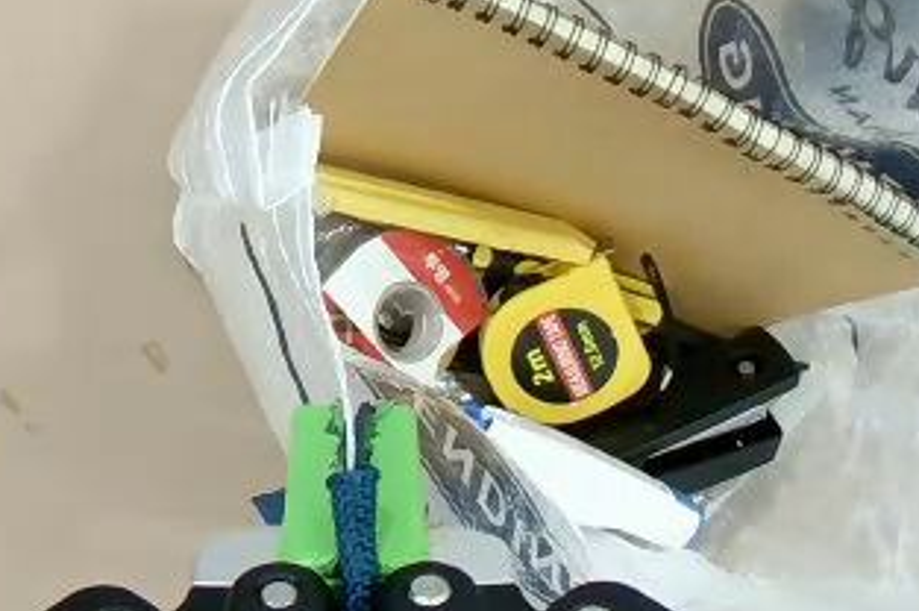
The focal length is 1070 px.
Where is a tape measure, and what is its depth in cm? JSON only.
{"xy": [562, 348], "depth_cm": 34.2}
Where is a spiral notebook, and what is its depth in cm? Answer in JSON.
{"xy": [670, 163], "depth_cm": 27.5}
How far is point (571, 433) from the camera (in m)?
0.356
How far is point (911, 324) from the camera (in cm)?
34.6
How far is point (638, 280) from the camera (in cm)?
34.6
